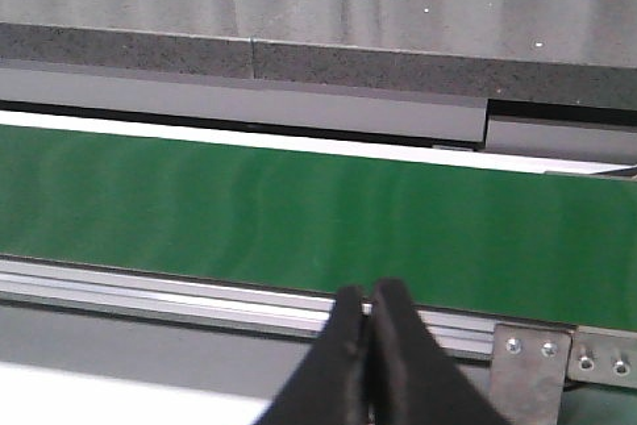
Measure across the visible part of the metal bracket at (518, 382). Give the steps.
Real span: about 3.2 cm
Edge pixels: (490, 378), (562, 390)
Apparent span = sqrt((562 - 490)^2 + (390 - 378)^2) = 73 px
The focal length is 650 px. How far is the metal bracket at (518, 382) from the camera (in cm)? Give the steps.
Distance = focal length * real span / apparent span = 650 * 3.2 / 73 = 28.5 cm
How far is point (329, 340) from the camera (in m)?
0.09
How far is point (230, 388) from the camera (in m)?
0.34
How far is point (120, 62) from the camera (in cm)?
62.8
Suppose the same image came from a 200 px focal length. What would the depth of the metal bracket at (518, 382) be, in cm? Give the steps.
Distance = focal length * real span / apparent span = 200 * 3.2 / 73 = 8.8 cm
